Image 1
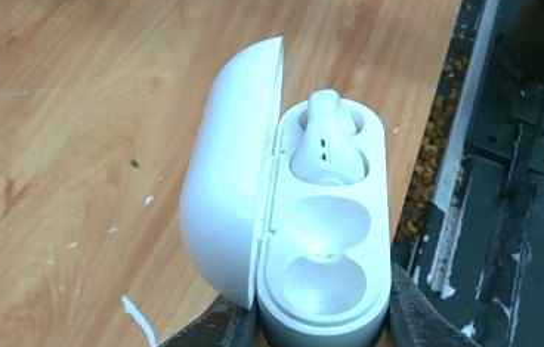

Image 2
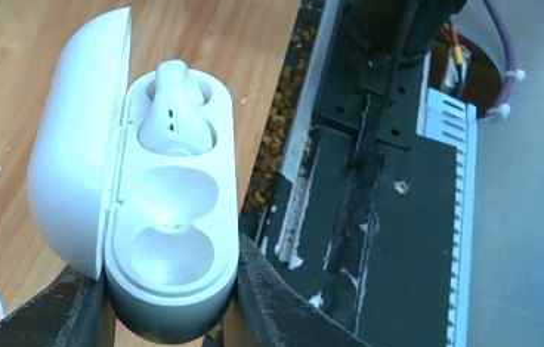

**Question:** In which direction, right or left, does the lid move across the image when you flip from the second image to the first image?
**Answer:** right

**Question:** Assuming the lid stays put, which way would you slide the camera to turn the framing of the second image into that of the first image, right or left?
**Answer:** left

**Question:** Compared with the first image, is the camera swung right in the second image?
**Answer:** yes

